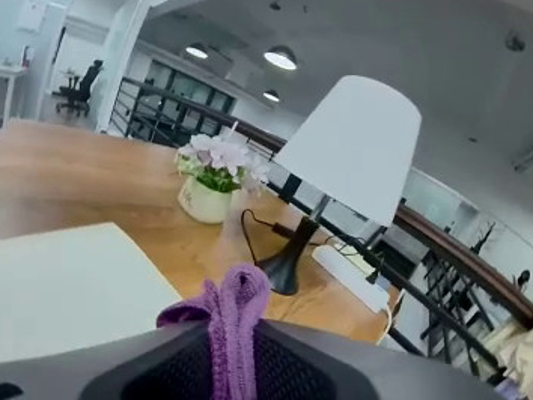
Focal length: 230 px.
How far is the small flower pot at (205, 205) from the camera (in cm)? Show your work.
Physical size ≈ 11.7 cm
Opposite edges: (179, 192), (226, 211)
Size in the image = √((226 - 179)² + (211 - 192)²) = 51 px
Distance = focal length × physical size / size in the image = 230 × 11.7 / 51 = 52.8 cm
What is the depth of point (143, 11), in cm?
248.2
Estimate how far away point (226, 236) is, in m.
0.486
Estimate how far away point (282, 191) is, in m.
1.071
